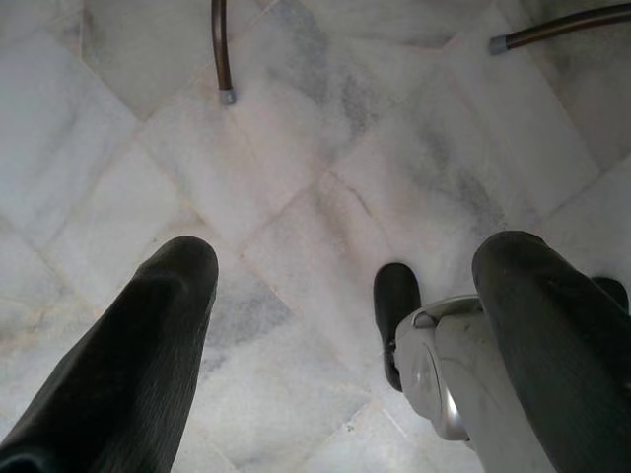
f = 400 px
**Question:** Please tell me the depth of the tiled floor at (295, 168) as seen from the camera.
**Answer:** 0.617 m

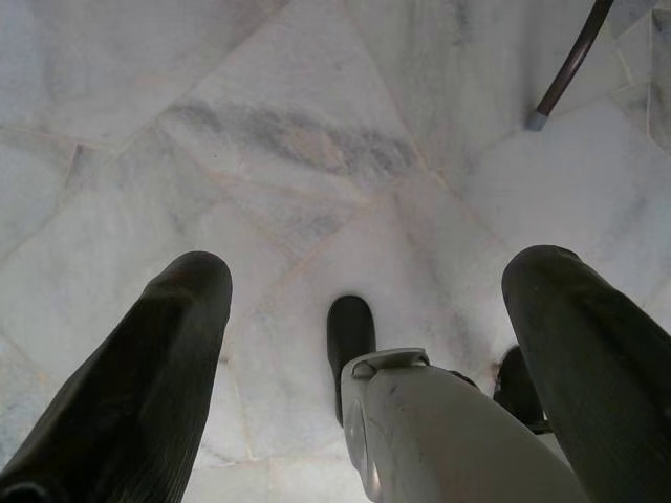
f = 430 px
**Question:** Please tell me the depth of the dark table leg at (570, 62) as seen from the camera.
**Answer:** 0.557 m

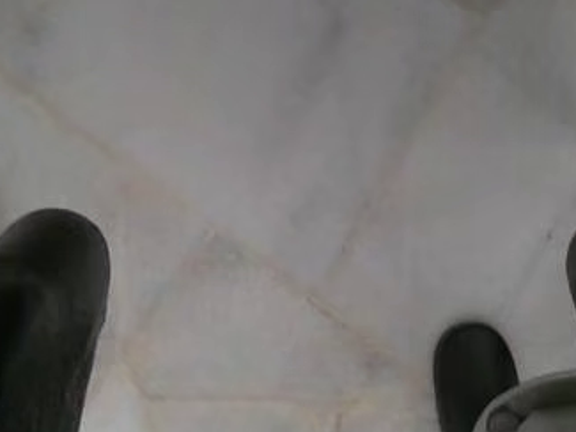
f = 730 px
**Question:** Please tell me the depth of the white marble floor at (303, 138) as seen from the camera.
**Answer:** 0.605 m

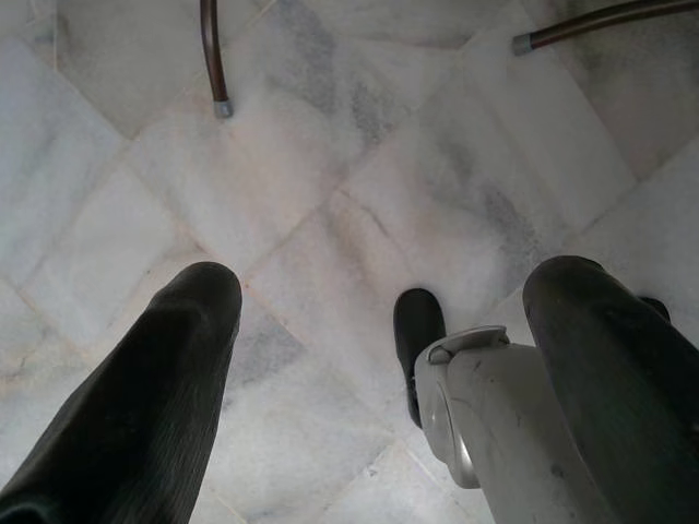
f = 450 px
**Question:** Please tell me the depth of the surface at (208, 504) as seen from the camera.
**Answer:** 0.617 m

